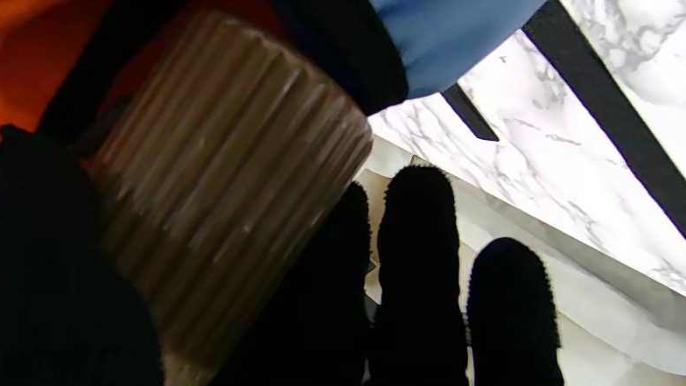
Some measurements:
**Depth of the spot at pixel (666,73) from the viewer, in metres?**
0.205 metres

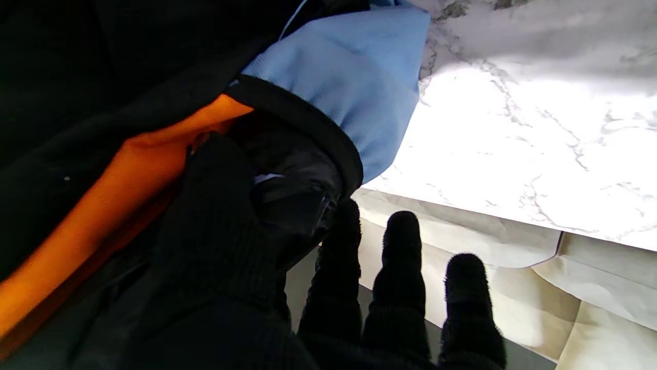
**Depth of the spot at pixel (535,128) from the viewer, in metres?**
0.192 metres

